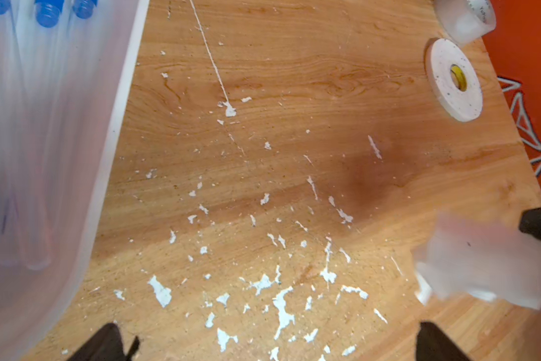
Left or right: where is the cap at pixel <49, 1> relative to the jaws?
Left
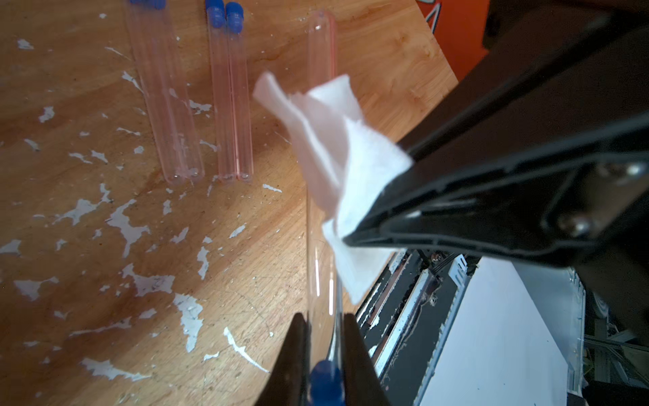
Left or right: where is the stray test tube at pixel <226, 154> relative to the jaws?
Left
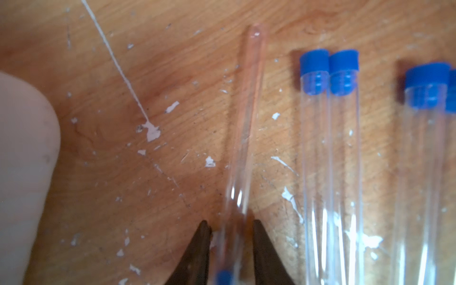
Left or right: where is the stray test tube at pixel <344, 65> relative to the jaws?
Right
